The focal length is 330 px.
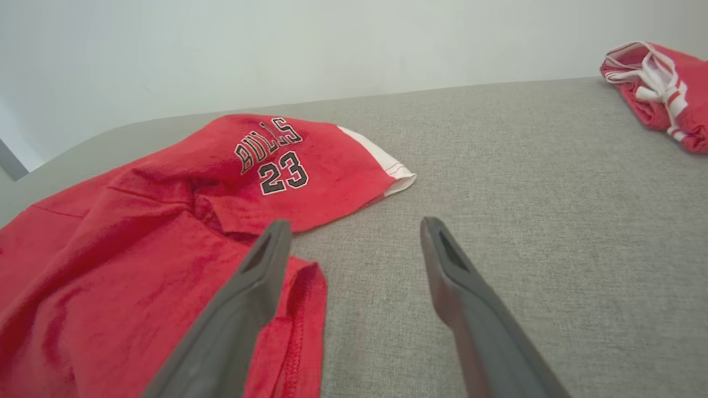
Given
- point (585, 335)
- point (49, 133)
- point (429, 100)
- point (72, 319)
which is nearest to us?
point (585, 335)

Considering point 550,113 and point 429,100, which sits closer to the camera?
point 550,113

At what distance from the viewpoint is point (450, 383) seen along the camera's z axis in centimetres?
13.5

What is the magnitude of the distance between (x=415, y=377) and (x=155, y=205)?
19.7cm

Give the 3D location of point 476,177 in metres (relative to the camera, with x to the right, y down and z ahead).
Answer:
(0.091, -0.016, 0.240)

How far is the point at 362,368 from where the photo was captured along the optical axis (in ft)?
0.48

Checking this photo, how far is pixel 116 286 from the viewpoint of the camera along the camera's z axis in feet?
0.65

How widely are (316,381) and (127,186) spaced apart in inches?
7.03

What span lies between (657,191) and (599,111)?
0.412 ft

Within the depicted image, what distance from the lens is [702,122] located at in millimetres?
212

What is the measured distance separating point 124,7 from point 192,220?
672mm

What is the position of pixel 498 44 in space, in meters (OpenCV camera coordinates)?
(0.239, -0.255, 0.539)

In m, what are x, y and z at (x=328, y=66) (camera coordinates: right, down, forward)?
(-0.046, -0.248, 0.632)

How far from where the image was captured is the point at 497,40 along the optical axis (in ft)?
1.76

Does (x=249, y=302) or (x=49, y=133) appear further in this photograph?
(x=49, y=133)

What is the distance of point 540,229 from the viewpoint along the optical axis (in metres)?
0.19

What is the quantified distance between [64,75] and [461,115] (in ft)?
3.08

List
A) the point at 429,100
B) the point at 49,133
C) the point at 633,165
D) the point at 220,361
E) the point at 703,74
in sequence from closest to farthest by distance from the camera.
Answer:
the point at 220,361 → the point at 633,165 → the point at 703,74 → the point at 429,100 → the point at 49,133

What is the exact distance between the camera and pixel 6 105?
2.919 ft

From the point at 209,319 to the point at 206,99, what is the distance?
76.1 cm

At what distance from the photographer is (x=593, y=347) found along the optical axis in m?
0.13

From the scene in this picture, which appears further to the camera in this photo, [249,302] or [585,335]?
[585,335]

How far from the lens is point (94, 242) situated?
0.20 m
